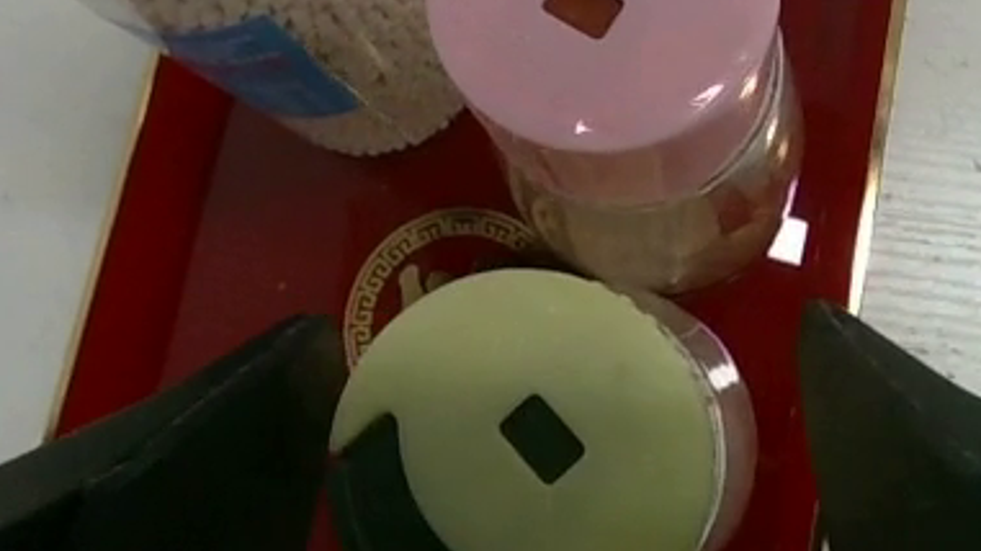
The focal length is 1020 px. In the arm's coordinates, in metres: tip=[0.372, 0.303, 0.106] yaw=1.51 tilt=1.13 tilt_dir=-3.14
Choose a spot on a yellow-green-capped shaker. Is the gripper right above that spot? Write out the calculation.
Yellow-green-capped shaker: at (539, 462)
Going straight down, the gripper lands at: (565, 330)
Error right in the picture ≈ 0.001 m
Error up in the picture ≈ -0.019 m
Picture right, in the arm's axes = (cos(yaw), sin(yaw)) = (cos(1.51), sin(1.51)) = (0.061, 0.998)
Picture up, in the arm's axes = (-sin(yaw), cos(yaw)) = (-0.998, 0.061)
Move = error right · picture right + error up · picture up = 0.001 · (0.061, 0.998) + (-0.019) · (-0.998, 0.061) = (0.019, 0.000) m
New position = tip + move = (0.372, 0.303) + (0.019, 0.000) = (0.391, 0.303) m
Distance to move = √(0.019² + 0.000²) = 0.019 m
Lined up (within 0.02 m)? 0.019 < 0.02, so yes
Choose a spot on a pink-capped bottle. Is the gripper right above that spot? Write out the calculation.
Pink-capped bottle: at (601, 11)
Going straight down, the gripper lands at: (565, 330)
Error right in the picture ≈ 0.010 m
Error up in the picture ≈ 0.036 m
Picture right, in the arm's axes = (cos(yaw), sin(yaw)) = (cos(1.51), sin(1.51)) = (0.061, 0.998)
Picture up, in the arm's axes = (-sin(yaw), cos(yaw)) = (-0.998, 0.061)
Move = error right · picture right + error up · picture up = 0.010 · (0.061, 0.998) + 0.036 · (-0.998, 0.061) = (-0.035, 0.012) m
New position = tip + move = (0.372, 0.303) + (-0.035, 0.012) = (0.337, 0.315) m
Distance to move = √((-0.035)² + 0.012²) = 0.037 m
Lined up (within 0.02 m)? 0.037 ≥ 0.02, so no
